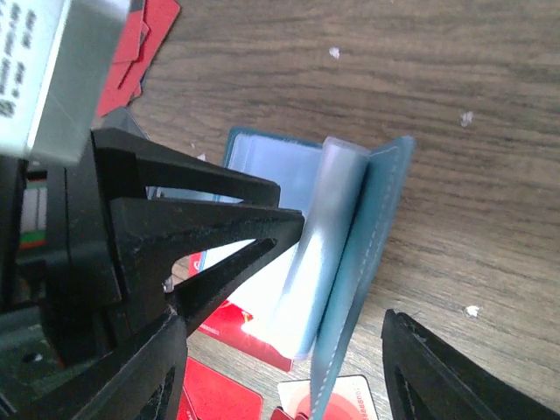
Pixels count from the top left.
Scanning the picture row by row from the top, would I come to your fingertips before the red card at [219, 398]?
yes

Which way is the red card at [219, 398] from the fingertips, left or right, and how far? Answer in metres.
left by 0.04 metres

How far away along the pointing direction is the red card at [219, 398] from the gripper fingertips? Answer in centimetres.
7 centimetres

